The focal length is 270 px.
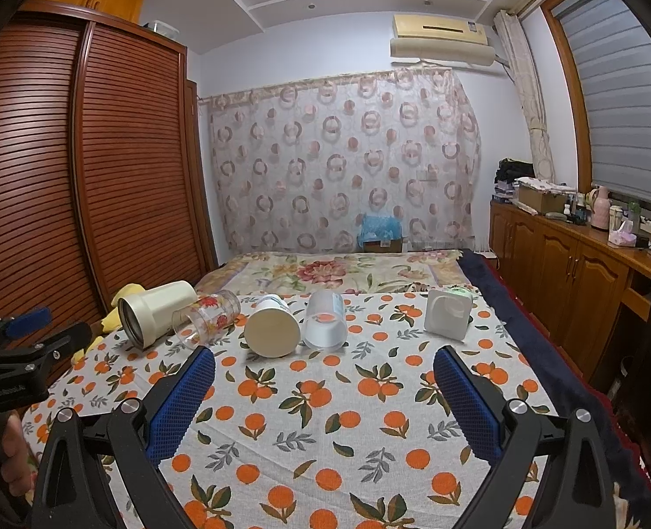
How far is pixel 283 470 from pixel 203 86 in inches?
113.54

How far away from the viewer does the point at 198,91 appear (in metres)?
2.03

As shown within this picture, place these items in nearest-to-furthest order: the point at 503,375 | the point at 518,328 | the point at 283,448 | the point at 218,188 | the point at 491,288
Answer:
the point at 283,448
the point at 503,375
the point at 518,328
the point at 491,288
the point at 218,188

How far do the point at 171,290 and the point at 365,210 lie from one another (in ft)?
6.40

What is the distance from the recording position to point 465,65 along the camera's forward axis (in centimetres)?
160.5

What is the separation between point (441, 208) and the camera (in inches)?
80.44

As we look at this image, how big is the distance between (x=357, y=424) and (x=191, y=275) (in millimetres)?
1370

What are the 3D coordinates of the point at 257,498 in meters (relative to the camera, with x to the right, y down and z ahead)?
(-0.055, 0.185, 0.149)

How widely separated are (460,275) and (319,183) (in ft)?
4.65

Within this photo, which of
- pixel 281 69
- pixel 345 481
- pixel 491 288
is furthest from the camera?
pixel 281 69

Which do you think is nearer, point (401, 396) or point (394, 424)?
point (394, 424)

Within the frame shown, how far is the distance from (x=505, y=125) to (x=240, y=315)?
97.52 inches

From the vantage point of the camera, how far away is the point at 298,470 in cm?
17.8

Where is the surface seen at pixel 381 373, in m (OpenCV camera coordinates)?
(0.065, 0.126, 0.289)

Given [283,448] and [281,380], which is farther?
[281,380]

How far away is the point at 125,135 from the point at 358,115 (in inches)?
67.40

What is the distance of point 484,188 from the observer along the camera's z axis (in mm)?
1951

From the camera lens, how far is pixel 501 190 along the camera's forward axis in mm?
1821

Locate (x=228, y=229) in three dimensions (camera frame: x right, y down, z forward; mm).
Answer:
(-915, -337, 2421)

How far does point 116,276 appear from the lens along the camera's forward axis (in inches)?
32.79

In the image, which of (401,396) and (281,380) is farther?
(281,380)

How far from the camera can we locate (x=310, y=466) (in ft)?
0.59

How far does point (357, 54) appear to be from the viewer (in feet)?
5.78
